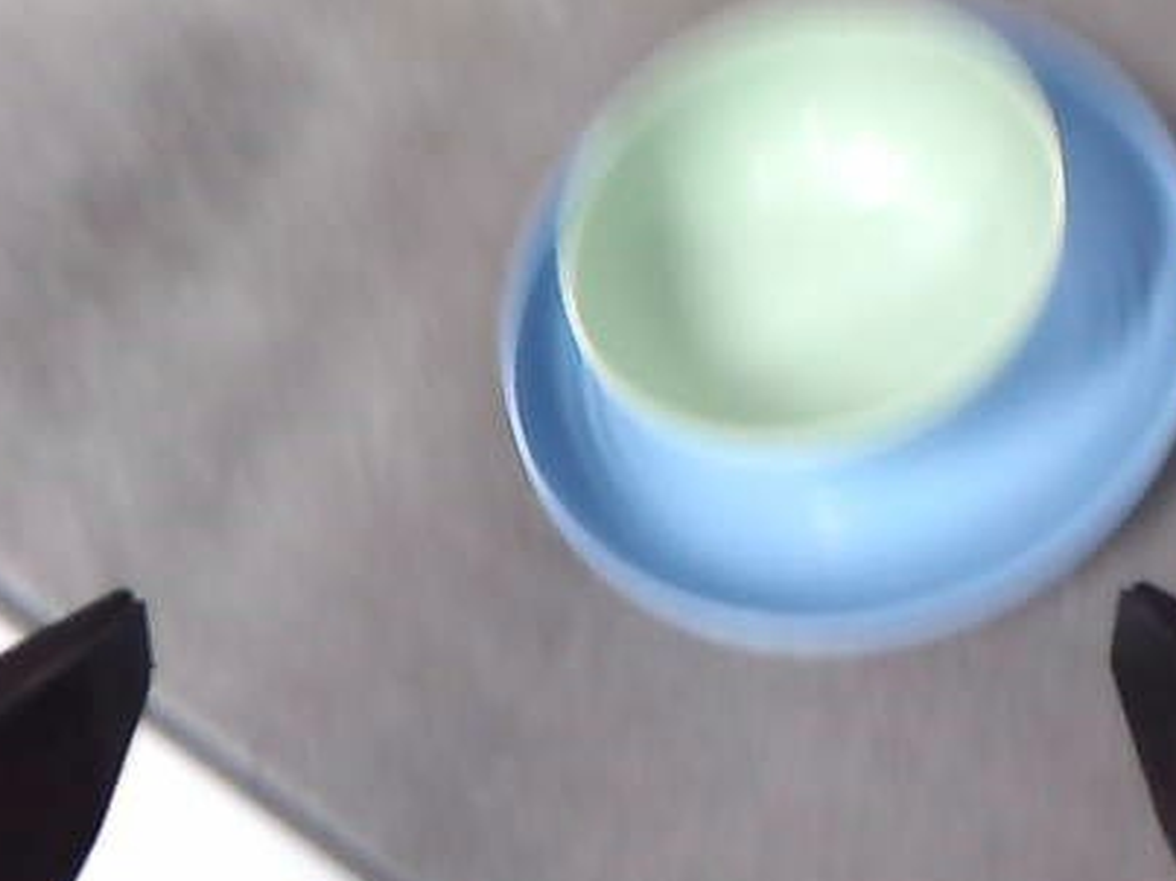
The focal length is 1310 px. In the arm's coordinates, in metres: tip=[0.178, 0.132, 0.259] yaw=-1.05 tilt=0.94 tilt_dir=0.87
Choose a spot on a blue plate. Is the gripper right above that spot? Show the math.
Blue plate: pixel (908, 544)
Going straight down, the gripper lands at: (1051, 869)
Gap right in the picture ≈ -0.024 m
Gap up in the picture ≈ 0.081 m
Picture right, in the arm's axes = (cos(yaw), sin(yaw)) = (cos(-1.05), sin(-1.05)) = (0.498, -0.867)
Picture up, in the arm's axes = (-sin(yaw), cos(yaw)) = (0.867, 0.498)
Move = gap right · picture right + gap up · picture up = -0.024 · (0.498, -0.867) + 0.081 · (0.867, 0.498) = (0.058, 0.061) m
Goal = tip + move = (0.178, 0.132) + (0.058, 0.061) = (0.236, 0.193) m
Distance to move = √(0.058² + 0.061²) = 0.084 m
Lined up (within 0.02 m)? 0.084 ≥ 0.02, so no
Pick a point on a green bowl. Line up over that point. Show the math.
Green bowl: pixel (818, 208)
Going straight down, the gripper lands at: (1051, 869)
Gap right in the picture ≈ -0.039 m
Gap up in the picture ≈ 0.184 m
Picture right, in the arm's axes = (cos(yaw), sin(yaw)) = (cos(-1.05), sin(-1.05)) = (0.498, -0.867)
Picture up, in the arm's axes = (-sin(yaw), cos(yaw)) = (0.867, 0.498)
Move = gap right · picture right + gap up · picture up = -0.039 · (0.498, -0.867) + 0.184 · (0.867, 0.498) = (0.140, 0.125) m
Goal = tip + move = (0.178, 0.132) + (0.140, 0.125) = (0.318, 0.257) m
Distance to move = √(0.140² + 0.125²) = 0.188 m
Already lined up (within 0.02 m)? 0.188 ≥ 0.02, so no
